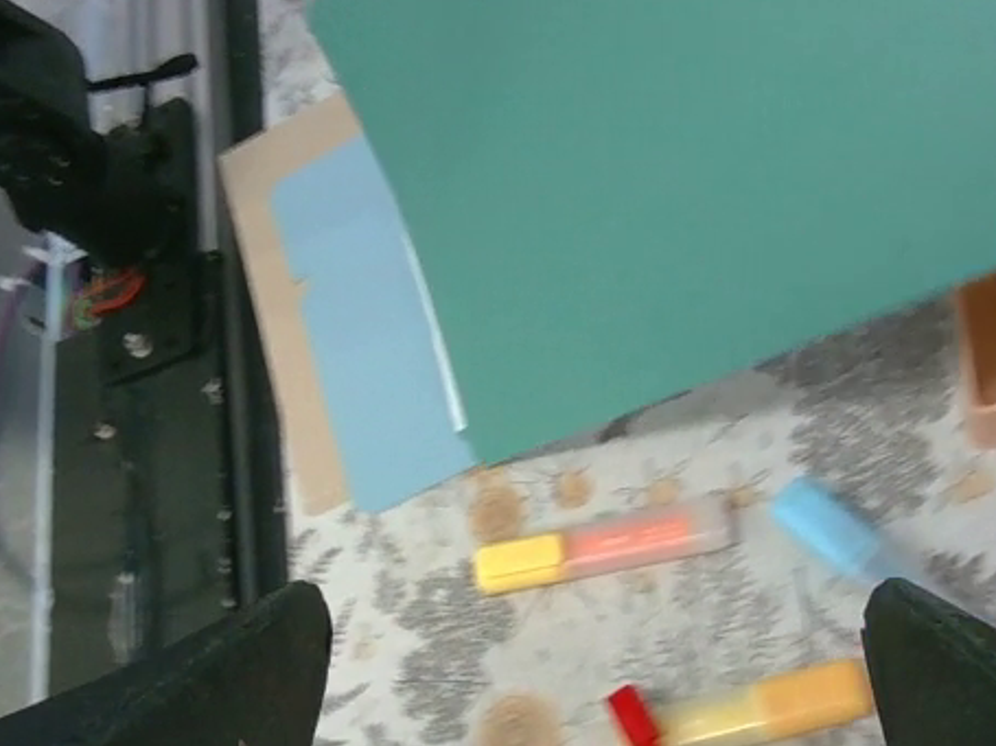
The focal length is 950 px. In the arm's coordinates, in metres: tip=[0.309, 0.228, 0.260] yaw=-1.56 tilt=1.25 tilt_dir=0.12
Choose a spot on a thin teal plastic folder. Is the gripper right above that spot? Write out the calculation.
Thin teal plastic folder: at (723, 145)
Where the gripper would land: (802, 739)
Gap right in the picture ≈ 0.006 m, ignoring height (the point only appears left of the landing spot because of the viewpoint)
Gap up in the picture ≈ 0.175 m
Picture right, in the arm's axes = (cos(yaw), sin(yaw)) = (cos(-1.56), sin(-1.56)) = (0.011, -1.000)
Picture up, in the arm's axes = (-sin(yaw), cos(yaw)) = (1.000, 0.011)
Move = gap right × picture right + gap up × picture up = 0.006 × (0.011, -1.000) + 0.175 × (1.000, 0.011) = (0.175, -0.004) m
Target = tip + move = (0.309, 0.228) + (0.175, -0.004) = (0.484, 0.224) m
Distance to move = √(0.175² + (-0.004)²) = 0.175 m
Lined up (within 0.02 m)? 0.175 ≥ 0.02, so no
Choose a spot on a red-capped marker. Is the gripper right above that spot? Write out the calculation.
Red-capped marker: at (640, 727)
Where the gripper would land: (802, 739)
Gap right in the picture ≈ -0.061 m
Gap up in the picture ≈ 0.006 m
Picture right, in the arm's axes = (cos(yaw), sin(yaw)) = (cos(-1.56), sin(-1.56)) = (0.011, -1.000)
Picture up, in the arm's axes = (-sin(yaw), cos(yaw)) = (1.000, 0.011)
Move = gap right × picture right + gap up × picture up = -0.061 × (0.011, -1.000) + 0.006 × (1.000, 0.011) = (0.005, 0.061) m
Target = tip + move = (0.309, 0.228) + (0.005, 0.061) = (0.314, 0.289) m
Distance to move = √(0.005² + 0.061²) = 0.061 m
Lined up (within 0.02 m)? 0.061 ≥ 0.02, so no
